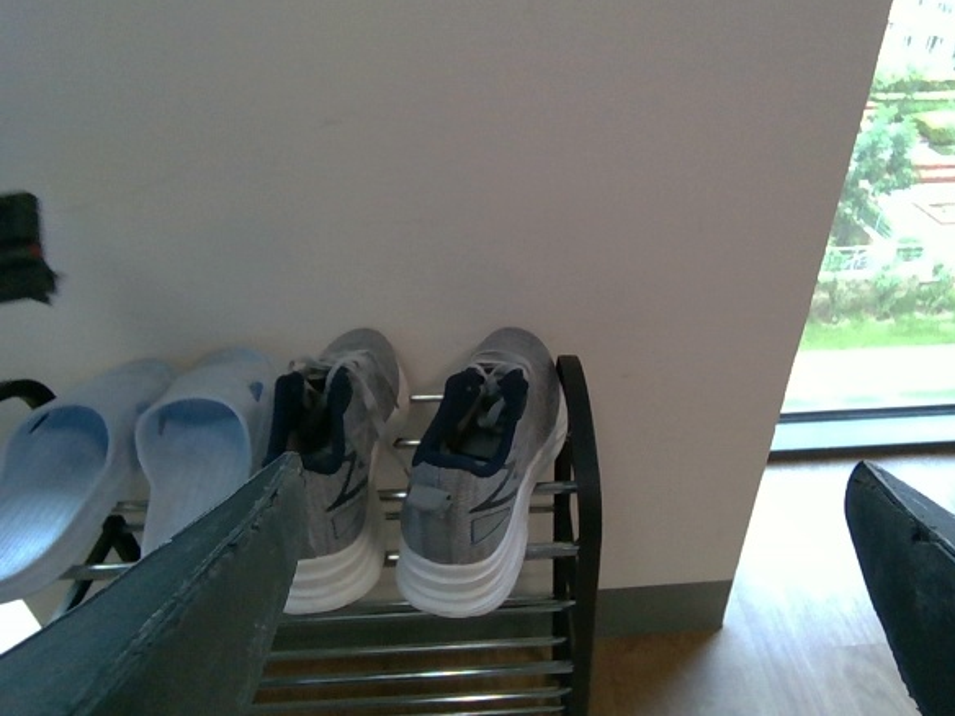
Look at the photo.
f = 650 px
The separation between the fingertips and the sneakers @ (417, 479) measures 35.8 centimetres.
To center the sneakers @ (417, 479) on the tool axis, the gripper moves 8.1 centimetres left and 23.8 centimetres down.
